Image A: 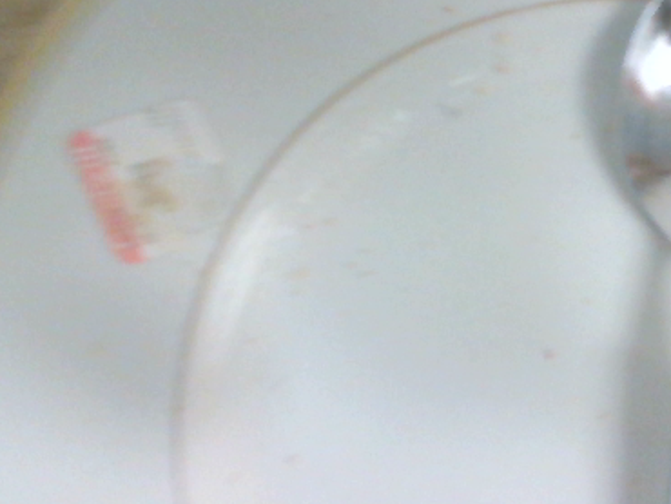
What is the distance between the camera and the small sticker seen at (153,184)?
22.1 cm
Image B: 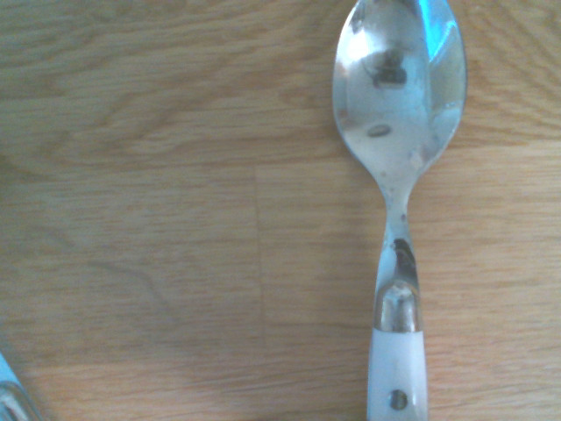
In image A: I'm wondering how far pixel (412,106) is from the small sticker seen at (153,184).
5.4 cm
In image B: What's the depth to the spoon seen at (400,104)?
14.2 cm
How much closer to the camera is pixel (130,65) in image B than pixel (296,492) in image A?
6.5 cm
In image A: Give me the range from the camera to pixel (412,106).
21.9 cm
